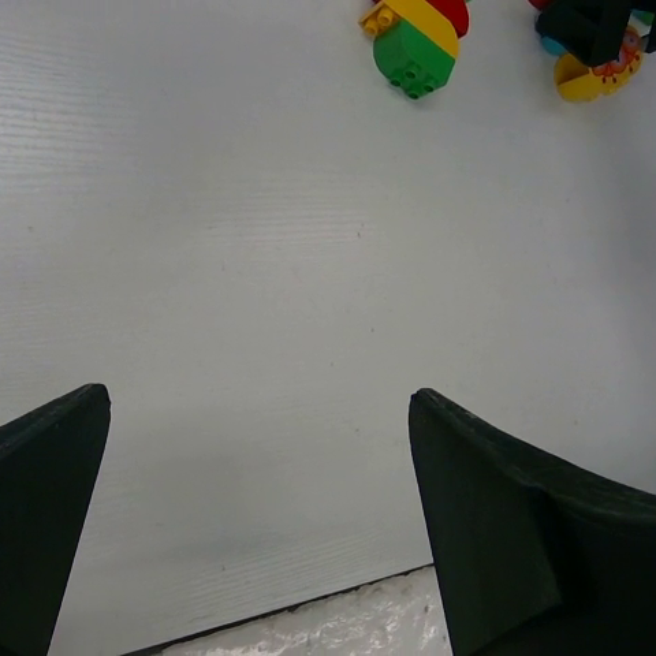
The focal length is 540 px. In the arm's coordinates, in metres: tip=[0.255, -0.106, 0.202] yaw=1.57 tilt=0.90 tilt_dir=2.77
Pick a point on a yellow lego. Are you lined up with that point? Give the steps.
Yellow lego: at (436, 33)
Where the gripper would land if lowered straight down: (138, 345)
Gap right in the picture ≈ 0.184 m
Gap up in the picture ≈ 0.200 m
Picture right, in the arm's axes = (cos(yaw), sin(yaw)) = (cos(1.57), sin(1.57)) = (0.001, 1.000)
Picture up, in the arm's axes = (-sin(yaw), cos(yaw)) = (-1.000, 0.001)
Move = gap right * picture right + gap up * picture up = 0.184 * (0.001, 1.000) + 0.200 * (-1.000, 0.001) = (-0.200, 0.184) m
Target = tip + move = (0.255, -0.106) + (-0.200, 0.184) = (0.055, 0.078) m
Length of the move = sqrt((-0.200)^2 + 0.184^2) = 0.272 m
Lined up (within 0.02 m)? 0.272 >= 0.02, so no
